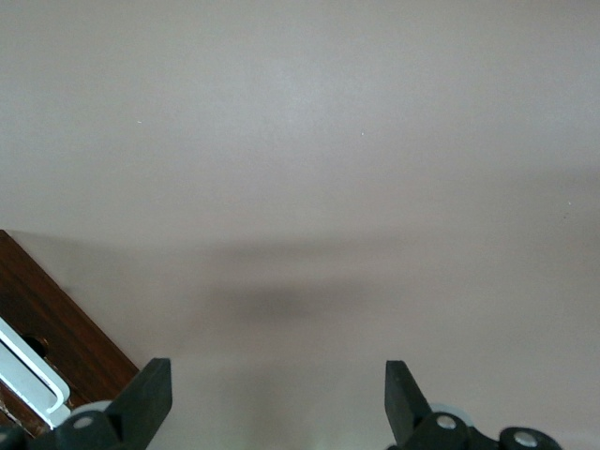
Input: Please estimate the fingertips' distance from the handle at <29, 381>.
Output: roughly 43.5 centimetres
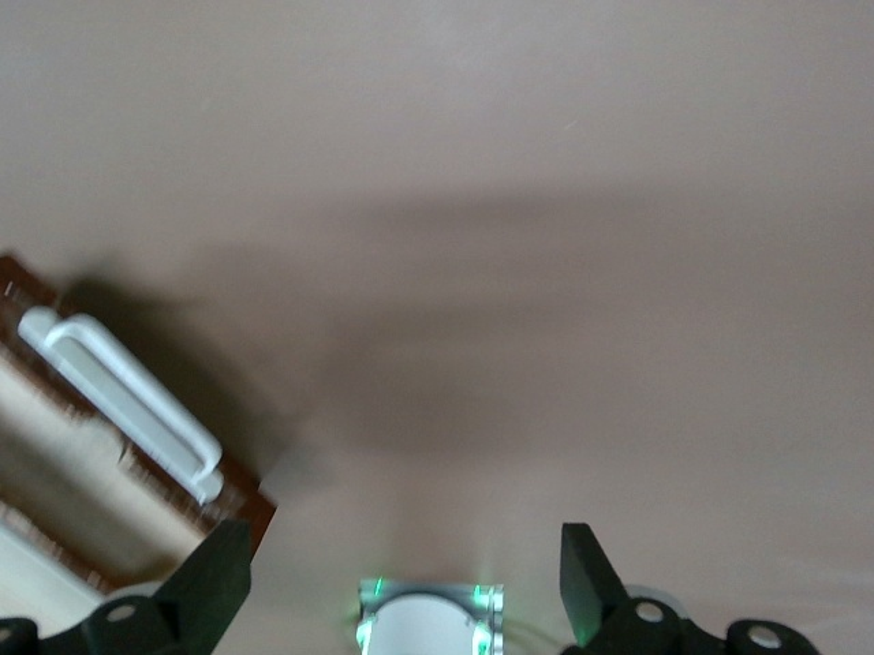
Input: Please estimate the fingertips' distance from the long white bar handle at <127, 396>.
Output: roughly 34.7 centimetres
